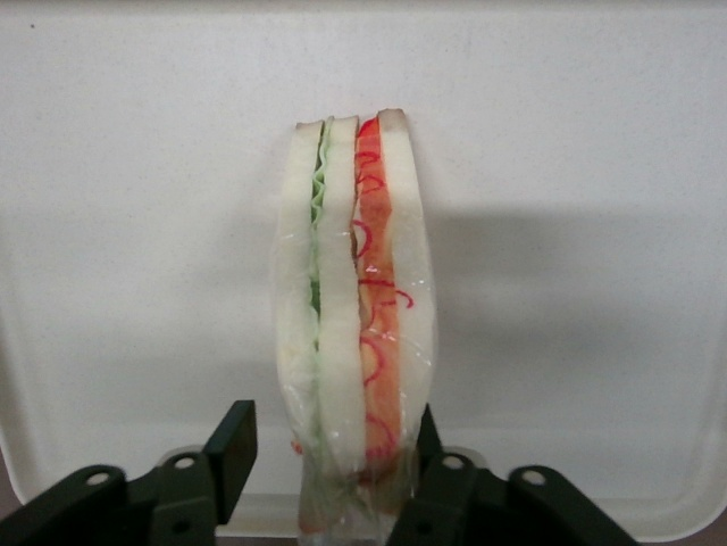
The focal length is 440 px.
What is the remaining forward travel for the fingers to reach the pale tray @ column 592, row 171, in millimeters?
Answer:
43 mm
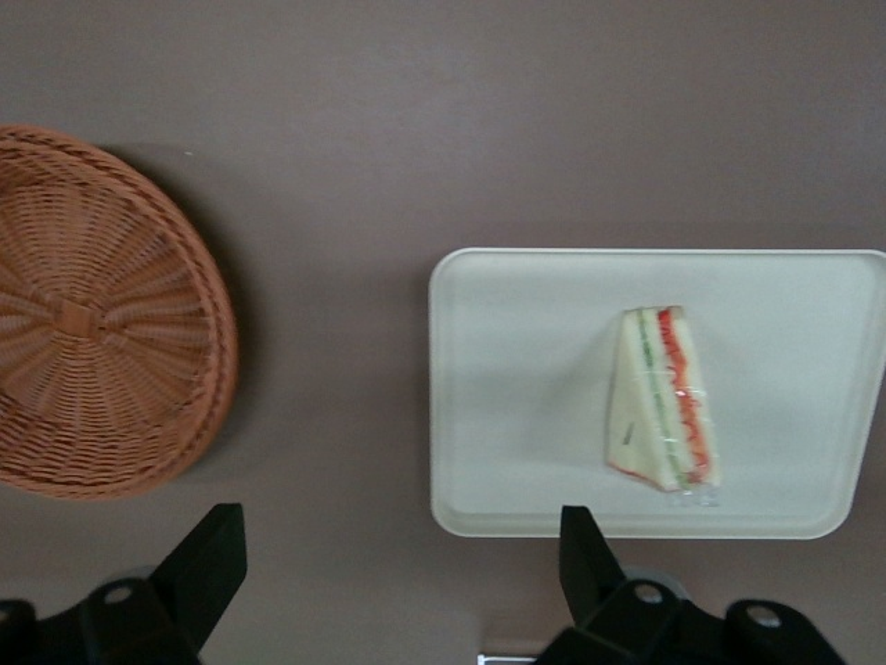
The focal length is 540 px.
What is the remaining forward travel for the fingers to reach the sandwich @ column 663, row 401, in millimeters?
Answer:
225 mm
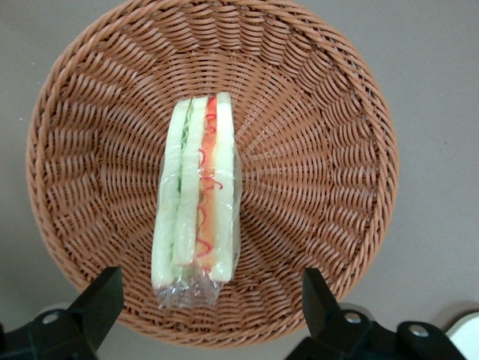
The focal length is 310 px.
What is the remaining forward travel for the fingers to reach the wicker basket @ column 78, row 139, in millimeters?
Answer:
113 mm
